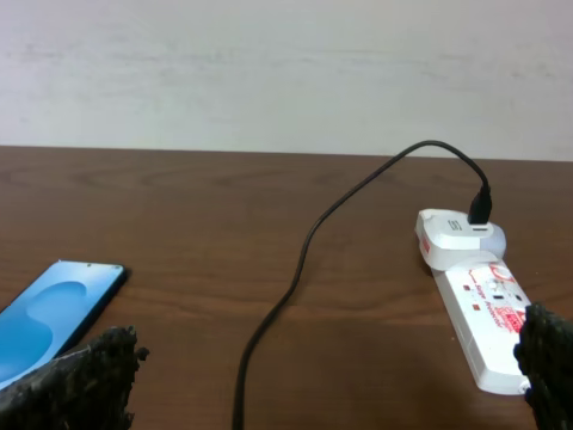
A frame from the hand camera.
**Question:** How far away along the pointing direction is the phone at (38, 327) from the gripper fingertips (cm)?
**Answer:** Looks like 15.9 cm.

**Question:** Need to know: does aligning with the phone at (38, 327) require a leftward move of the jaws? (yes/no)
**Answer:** yes

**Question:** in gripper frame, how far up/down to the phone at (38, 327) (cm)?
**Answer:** Move the gripper 13.2 cm down.

